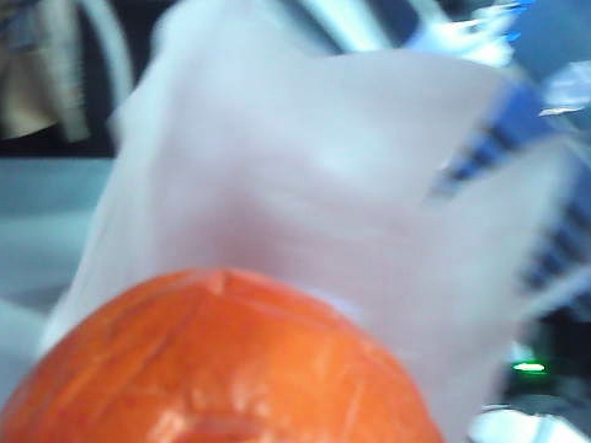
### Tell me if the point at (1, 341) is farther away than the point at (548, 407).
Nope

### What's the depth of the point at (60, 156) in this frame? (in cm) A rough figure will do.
43 cm

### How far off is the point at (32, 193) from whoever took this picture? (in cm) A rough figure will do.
41 cm

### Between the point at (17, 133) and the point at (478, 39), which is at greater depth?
The point at (478, 39)

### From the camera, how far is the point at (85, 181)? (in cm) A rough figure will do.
44 cm

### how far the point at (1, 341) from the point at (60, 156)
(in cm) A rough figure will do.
15 cm

